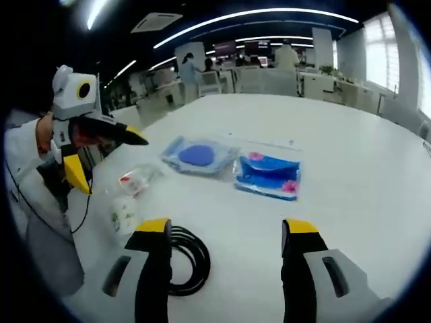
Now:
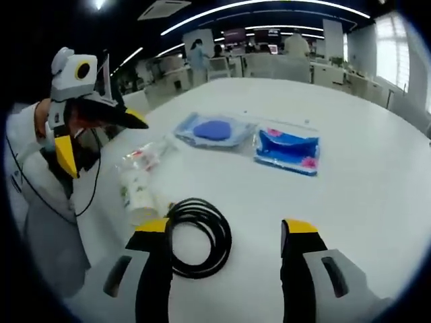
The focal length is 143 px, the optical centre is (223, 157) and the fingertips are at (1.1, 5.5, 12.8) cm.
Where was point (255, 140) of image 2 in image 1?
[235, 167]
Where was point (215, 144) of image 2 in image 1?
[198, 170]
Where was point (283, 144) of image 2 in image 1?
[263, 170]
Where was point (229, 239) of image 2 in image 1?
[207, 263]
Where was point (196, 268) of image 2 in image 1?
[180, 287]
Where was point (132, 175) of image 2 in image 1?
[121, 201]
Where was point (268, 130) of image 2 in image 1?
[250, 154]
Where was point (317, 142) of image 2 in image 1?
[298, 166]
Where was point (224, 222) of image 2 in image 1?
[203, 247]
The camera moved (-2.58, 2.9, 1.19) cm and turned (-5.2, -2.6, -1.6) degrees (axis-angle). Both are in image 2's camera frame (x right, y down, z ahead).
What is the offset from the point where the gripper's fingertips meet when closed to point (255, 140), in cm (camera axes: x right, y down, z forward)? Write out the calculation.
In image 1: (235, 167)
Lens distortion: small
With the camera's turn undone = (235, 167) rotated by (5.2, 2.6, 1.6) degrees = (241, 154)
Disparity in x = 241 - 255 = -14 px
Pixels from centre = 241 - 223 = 18 px
Depth = (focal length * move right - pixels from centre * move ahead) / disparity = (143 * (-2.58) - 18 * 1.19) / (-14) = (-368.94 - 21.42) / (-14) = -390.36 / (-14) = 27.9 cm
Right of the camera ≈ 6.5 cm
Down from the camera ≈ -3.4 cm
From the fingertips = (right, down, depth) - fingertips = (6.5, -3.4, 27.9) - (1.1, 5.5, 12.8) = (5.4, -8.9, 15.1) cm
Between the fingers? no
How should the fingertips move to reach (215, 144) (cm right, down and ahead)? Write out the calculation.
In image 1: (198, 170)
Lens distortion: too large to triangulate
Depth by eye ≈ 31.8 cm
Right of the camera = (x - centre x) * depth / focal length = (215 - 223) * 31.8 / 143 = -1.8 cm
Down from the camera = (y - centre y) * depth / focal length = (144 - 157) * 31.8 / 143 = -2.9 cm
From the fingertips = (right, down, depth) - fingertips = (-1.8, -2.9, 31.8) - (1.1, 5.5, 12.8) = (-2.9, -8.4, 19.0) cm
Between the fingers? no
